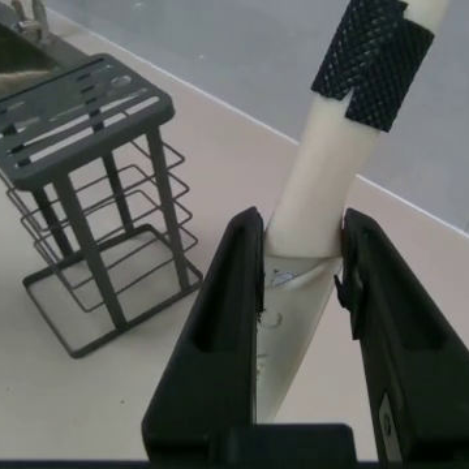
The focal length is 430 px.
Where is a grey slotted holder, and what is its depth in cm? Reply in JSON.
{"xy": [57, 125], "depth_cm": 27.9}
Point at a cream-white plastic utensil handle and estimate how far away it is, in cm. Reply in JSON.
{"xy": [309, 222], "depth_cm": 11.2}
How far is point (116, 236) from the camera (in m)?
0.48
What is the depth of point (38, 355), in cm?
37.4
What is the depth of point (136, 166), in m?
0.57
